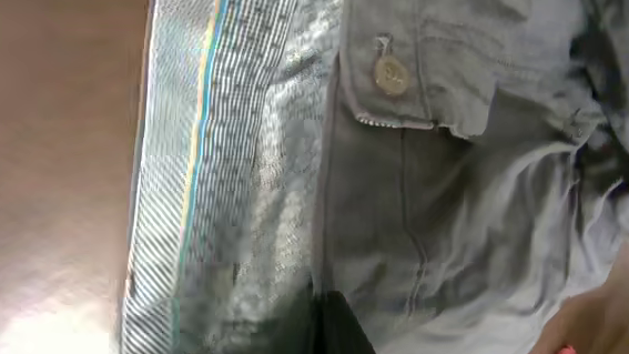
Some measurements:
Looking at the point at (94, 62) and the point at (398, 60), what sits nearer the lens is the point at (94, 62).
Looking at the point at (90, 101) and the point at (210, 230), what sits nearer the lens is the point at (90, 101).
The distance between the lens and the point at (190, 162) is 13.6 centimetres.
